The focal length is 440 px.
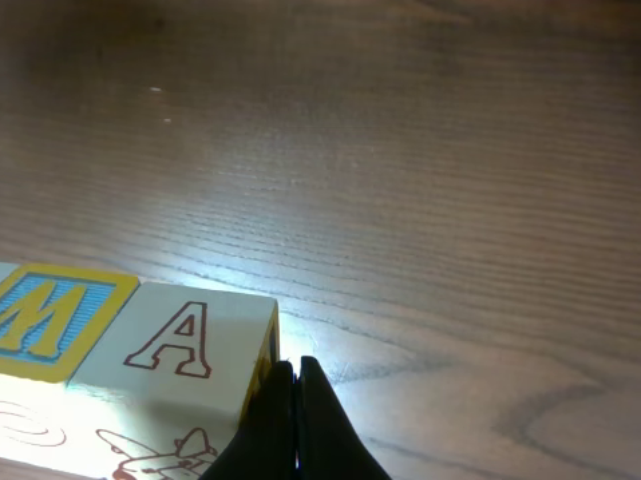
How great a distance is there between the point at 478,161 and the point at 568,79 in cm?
5.8

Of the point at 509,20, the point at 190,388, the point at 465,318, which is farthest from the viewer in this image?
the point at 465,318

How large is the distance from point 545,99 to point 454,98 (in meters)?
0.045

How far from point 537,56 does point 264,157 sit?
0.484ft

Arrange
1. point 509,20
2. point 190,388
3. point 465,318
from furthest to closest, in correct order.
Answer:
point 465,318
point 509,20
point 190,388

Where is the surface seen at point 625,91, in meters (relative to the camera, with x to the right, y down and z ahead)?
(0.151, -0.074, 0.227)

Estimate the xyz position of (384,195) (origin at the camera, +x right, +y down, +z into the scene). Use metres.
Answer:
(0.034, -0.024, 0.240)

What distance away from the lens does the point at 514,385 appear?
0.256 meters

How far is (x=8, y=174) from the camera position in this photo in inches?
9.65

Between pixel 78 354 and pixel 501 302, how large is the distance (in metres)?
0.222

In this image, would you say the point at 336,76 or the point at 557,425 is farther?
the point at 557,425

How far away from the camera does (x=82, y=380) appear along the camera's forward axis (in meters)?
0.076

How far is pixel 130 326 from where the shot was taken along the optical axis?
0.088 m

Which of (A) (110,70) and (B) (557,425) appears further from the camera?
(B) (557,425)

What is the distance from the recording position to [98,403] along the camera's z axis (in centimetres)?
7.7

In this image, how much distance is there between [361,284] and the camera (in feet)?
0.815

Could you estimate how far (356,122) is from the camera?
0.233m

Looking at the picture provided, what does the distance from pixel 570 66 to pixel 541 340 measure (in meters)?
0.145

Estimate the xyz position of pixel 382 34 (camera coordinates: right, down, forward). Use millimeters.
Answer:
(31, -106, 226)

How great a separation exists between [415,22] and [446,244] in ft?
0.382

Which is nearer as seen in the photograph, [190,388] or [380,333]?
[190,388]

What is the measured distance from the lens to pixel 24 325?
87 mm

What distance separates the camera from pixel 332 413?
0.070m
